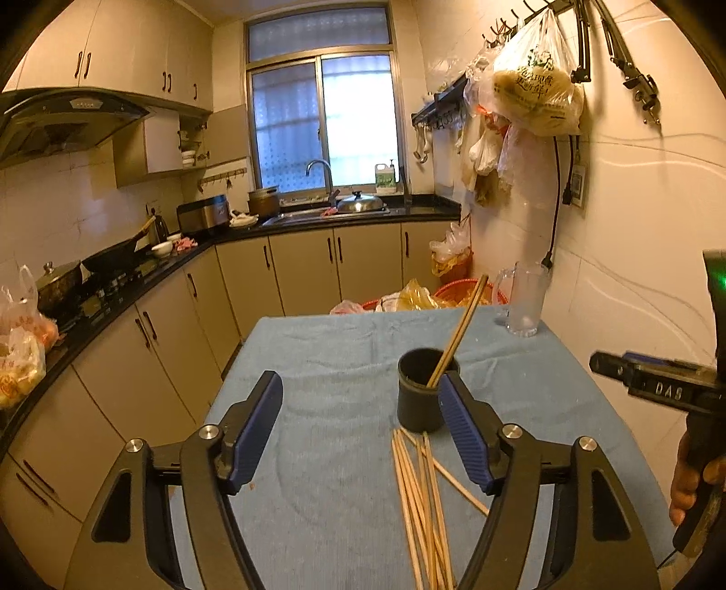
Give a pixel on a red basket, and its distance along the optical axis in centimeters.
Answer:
[453, 290], 104.3 centimeters

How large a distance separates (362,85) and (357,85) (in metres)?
0.037

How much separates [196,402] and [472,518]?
136.5 centimetres

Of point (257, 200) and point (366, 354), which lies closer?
point (366, 354)

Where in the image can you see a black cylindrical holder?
[419,392]

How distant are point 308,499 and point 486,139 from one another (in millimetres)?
1106

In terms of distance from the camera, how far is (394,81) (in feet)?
5.020

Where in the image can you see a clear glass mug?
(523, 299)

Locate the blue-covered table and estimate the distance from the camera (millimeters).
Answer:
(327, 363), 516 millimeters

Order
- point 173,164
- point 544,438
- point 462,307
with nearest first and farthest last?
point 544,438
point 462,307
point 173,164

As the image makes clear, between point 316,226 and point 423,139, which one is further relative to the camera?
point 423,139

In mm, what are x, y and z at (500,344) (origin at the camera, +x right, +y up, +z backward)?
(288, -87, -524)

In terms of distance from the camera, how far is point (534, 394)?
0.389m

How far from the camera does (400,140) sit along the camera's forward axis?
1.739 metres

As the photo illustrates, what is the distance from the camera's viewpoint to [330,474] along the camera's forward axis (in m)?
0.310

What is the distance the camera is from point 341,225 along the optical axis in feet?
4.770

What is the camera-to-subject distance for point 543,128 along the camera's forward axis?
17.69 inches

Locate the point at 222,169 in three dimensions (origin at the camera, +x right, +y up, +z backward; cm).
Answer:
(-104.2, 100.0, -174.2)

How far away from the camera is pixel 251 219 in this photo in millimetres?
1535

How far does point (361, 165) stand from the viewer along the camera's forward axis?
1.909 metres

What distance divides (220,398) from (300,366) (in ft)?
0.538
